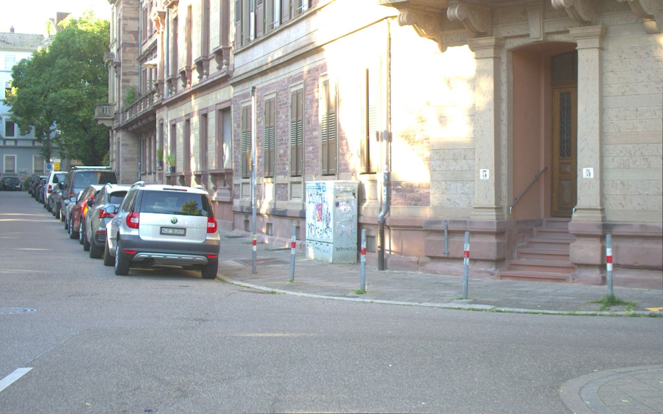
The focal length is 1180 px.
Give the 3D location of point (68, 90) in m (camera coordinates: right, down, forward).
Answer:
(-17.61, -7.51, 79.93)

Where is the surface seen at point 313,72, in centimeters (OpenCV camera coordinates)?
(-37, -301, 2746)

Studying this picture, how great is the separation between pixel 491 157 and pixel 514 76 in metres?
1.41

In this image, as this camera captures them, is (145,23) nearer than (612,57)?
No

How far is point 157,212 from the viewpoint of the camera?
20318mm

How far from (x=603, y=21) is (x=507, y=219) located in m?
3.58

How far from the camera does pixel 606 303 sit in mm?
15505

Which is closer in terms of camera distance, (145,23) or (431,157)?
(431,157)

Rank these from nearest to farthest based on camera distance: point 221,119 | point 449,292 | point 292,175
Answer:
point 449,292
point 292,175
point 221,119

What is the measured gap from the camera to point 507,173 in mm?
19676

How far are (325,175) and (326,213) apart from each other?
779 mm

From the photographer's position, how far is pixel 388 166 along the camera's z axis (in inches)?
875

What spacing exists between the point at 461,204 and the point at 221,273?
14.8 feet

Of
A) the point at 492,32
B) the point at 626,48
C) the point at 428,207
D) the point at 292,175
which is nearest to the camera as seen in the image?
the point at 626,48

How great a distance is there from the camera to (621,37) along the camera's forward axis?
18.3 meters

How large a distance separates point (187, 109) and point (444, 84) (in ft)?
85.7

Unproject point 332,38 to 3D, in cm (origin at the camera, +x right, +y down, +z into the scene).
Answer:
(6, -360, 2599)

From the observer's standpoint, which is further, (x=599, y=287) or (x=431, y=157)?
(x=431, y=157)

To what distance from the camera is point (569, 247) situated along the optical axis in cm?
1948

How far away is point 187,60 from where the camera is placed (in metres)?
45.4

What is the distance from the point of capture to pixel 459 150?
20.4m

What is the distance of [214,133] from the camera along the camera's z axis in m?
40.4

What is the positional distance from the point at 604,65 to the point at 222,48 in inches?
860
